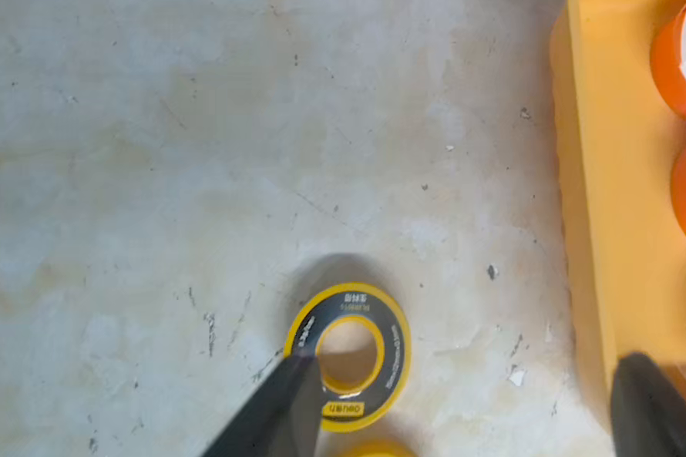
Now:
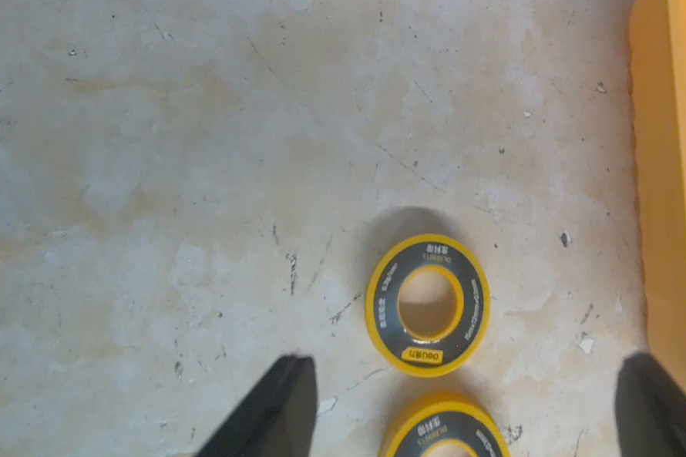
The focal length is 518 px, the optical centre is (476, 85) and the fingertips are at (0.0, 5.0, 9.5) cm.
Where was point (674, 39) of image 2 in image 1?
[577, 65]
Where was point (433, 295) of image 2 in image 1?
[355, 344]
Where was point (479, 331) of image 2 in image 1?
[401, 379]
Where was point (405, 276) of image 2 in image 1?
[322, 329]
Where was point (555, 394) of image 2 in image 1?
[486, 431]
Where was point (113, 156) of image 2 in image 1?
[17, 229]
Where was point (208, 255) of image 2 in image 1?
[121, 324]
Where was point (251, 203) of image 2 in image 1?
[165, 266]
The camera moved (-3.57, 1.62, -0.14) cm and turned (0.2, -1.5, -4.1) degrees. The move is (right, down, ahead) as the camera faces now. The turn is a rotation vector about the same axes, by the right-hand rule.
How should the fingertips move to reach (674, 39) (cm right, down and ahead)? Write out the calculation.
In image 1: (577, 65)
Lens distortion: small
Without the rotation = (577, 65) rotated by (-0.2, 1.5, 4.1) degrees = (592, 75)
Disparity in x = 592 - 674 = -82 px
Pixels from centre = 592 - 476 = 116 px
Depth = (focal length * move right - pixels from centre * move ahead) / disparity = (518 * (-3.57) - 116 * (-0.14)) / (-82) = (-1849.26 - (-16.24)) / (-82) = -1833.02 / (-82) = 22.4 cm
Right of the camera = (x - centre x) * depth / focal length = (674 - 476) * 22.4 / 518 = 8.6 cm
Down from the camera = (y - centre y) * depth / focal length = (39 - 85) * 22.4 / 518 = -2.0 cm
Offset = (right, down, depth) - fingertips = (8.6, -2.0, 22.4) - (0.0, 5.0, 9.5) = (8.6, -7.0, 12.9) cm
Is that point where the fingertips would close? no
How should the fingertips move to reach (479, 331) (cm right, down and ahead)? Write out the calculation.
In image 1: (401, 379)
Lens distortion: small
Without the rotation = (401, 379) rotated by (-0.2, 1.5, 4.1) degrees = (394, 375)
Disparity in x = 394 - 479 = -85 px
Pixels from centre = 394 - 476 = -82 px
Depth = (focal length * move right - pixels from centre * move ahead) / disparity = (518 * (-3.57) - (-82) * (-0.14)) / (-85) = (-1849.26 - 11.48) / (-85) = -1860.74 / (-85) = 21.9 cm
Right of the camera: about 0.1 cm
Down from the camera: about 9.7 cm
Offset = (right, down, depth) - fingertips = (0.1, 9.7, 21.9) - (0.0, 5.0, 9.5) = (0.1, 4.7, 12.4) cm
Is that point where the fingertips would close? no
